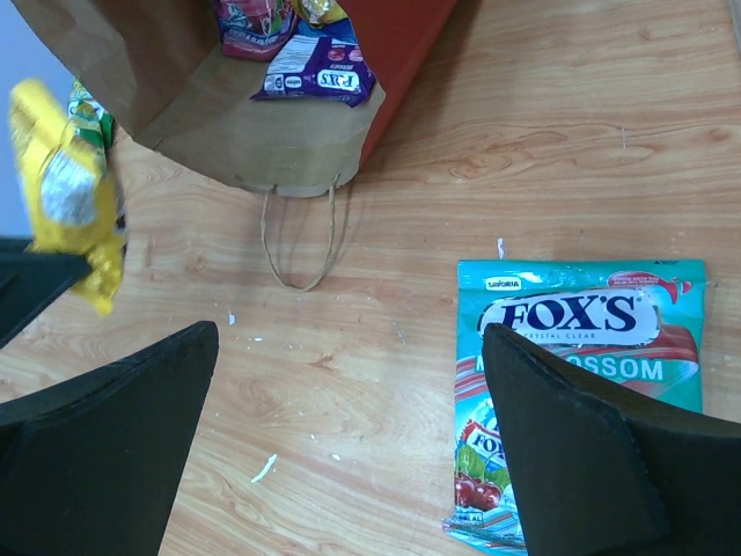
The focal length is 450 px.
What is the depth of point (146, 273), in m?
0.51
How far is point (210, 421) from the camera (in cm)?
40.5
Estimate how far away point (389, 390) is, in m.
0.32
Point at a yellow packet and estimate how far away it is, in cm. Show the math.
Pixel: (67, 182)
Edge pixels: (27, 204), (115, 188)
Span in the image = √((115 − 27)² + (204 − 188)²) = 89 px
Real span ≈ 4.3 cm
Distance = focal length × real span / span in the image = 450 × 4.3 / 89 = 21.7 cm
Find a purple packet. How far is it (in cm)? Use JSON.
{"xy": [315, 66], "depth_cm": 40.2}
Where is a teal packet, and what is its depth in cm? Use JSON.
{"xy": [623, 319], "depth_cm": 23.5}
